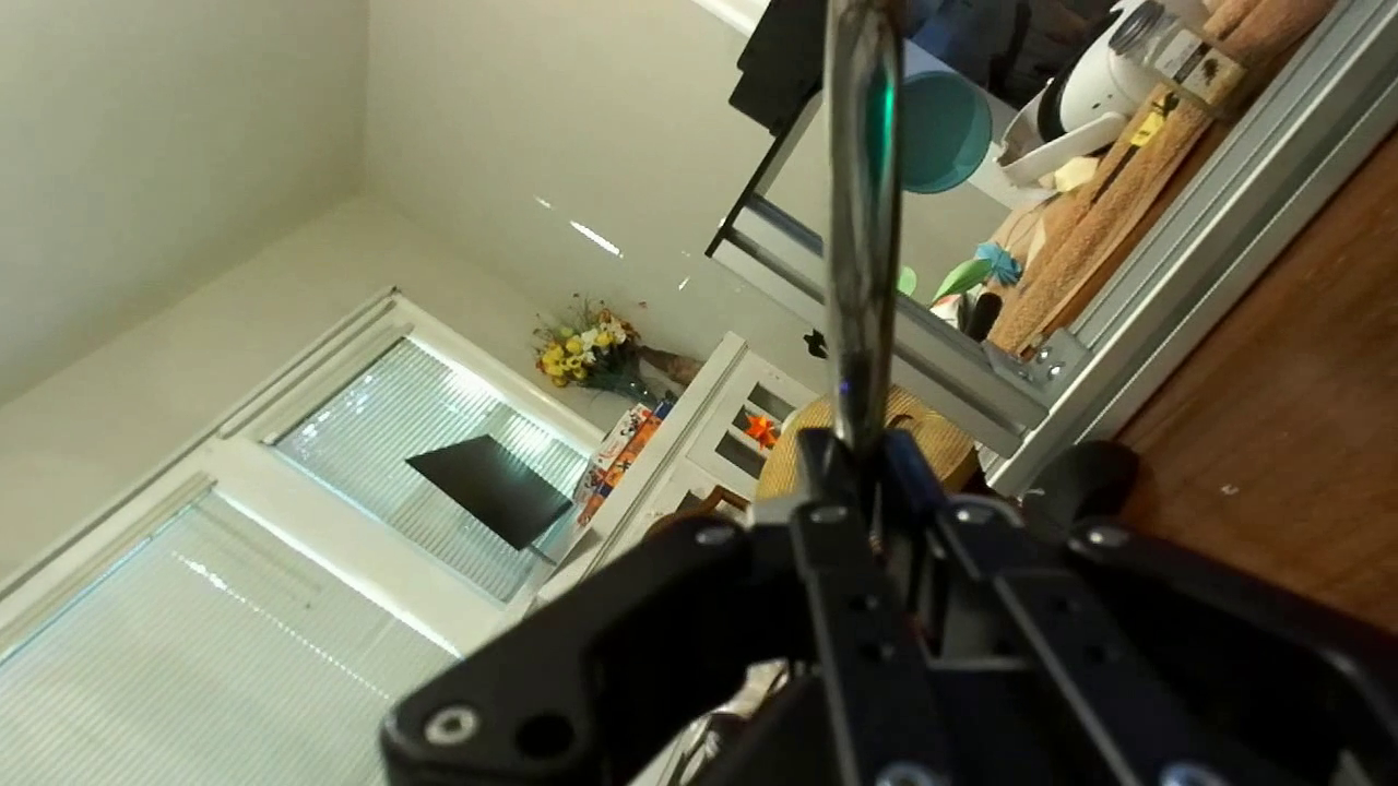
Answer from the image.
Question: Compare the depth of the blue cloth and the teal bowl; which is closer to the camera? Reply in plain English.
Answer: Of the blue cloth and the teal bowl, nearest the camera position is the teal bowl.

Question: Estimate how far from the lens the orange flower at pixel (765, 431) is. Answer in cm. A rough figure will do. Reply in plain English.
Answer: In this image, the depth of the orange flower at pixel (765, 431) is roughly 231 cm.

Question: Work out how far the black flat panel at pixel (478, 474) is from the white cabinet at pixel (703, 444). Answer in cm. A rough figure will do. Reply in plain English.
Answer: The white cabinet at pixel (703, 444) lies at a distance from the black flat panel at pixel (478, 474) of about 60 cm.

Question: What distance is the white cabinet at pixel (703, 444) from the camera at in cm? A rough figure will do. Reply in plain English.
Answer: From the lens, the white cabinet at pixel (703, 444) is about 221 cm away.

